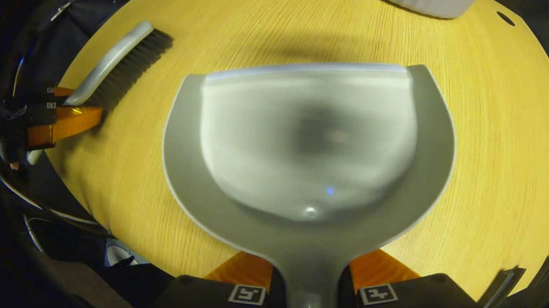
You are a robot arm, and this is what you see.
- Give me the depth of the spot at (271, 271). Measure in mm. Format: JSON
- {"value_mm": 96}
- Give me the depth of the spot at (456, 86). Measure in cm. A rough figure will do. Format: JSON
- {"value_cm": 15}
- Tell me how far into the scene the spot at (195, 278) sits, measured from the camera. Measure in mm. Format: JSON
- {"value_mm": 78}
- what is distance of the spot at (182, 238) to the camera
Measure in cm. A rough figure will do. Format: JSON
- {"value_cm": 17}
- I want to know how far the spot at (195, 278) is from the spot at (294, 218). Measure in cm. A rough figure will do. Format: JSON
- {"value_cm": 9}
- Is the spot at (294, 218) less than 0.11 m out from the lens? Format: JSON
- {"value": false}
